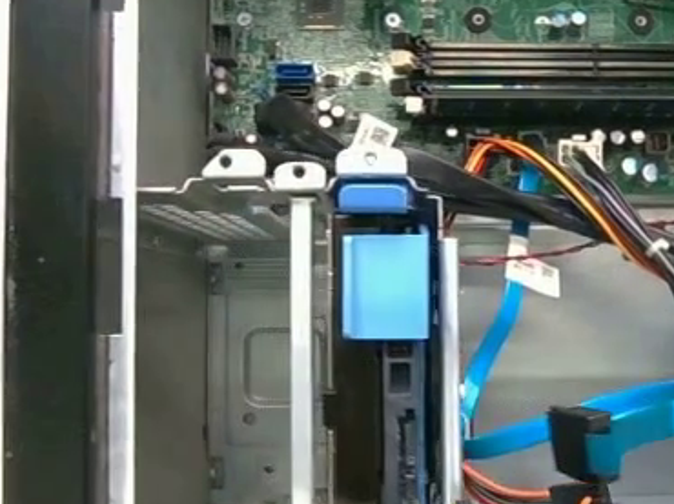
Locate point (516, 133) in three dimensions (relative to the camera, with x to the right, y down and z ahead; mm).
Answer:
(79, -52, 312)

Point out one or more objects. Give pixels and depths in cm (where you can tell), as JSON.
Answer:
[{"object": "drive cage", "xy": [245, 373], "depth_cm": 33.6}, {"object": "blue ribbon cable", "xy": [618, 428]}]

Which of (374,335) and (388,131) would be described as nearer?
(374,335)

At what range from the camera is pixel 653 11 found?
31.8 centimetres

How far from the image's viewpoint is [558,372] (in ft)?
1.077

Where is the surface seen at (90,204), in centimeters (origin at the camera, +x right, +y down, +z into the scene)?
(-5.5, -1.1, 17.2)

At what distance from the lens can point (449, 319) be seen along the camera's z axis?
0.189m

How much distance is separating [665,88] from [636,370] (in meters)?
0.131

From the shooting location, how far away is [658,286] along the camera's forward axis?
1.078 ft

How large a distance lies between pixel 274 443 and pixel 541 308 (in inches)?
5.45

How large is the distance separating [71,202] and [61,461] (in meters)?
0.058

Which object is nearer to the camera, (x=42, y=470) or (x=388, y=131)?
(x=42, y=470)

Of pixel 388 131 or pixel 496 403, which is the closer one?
pixel 388 131

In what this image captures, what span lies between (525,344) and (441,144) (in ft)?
0.331

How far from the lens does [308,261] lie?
18.5 centimetres

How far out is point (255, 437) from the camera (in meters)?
0.333

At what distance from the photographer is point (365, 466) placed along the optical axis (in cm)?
18.3

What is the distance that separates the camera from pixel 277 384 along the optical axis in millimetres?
335
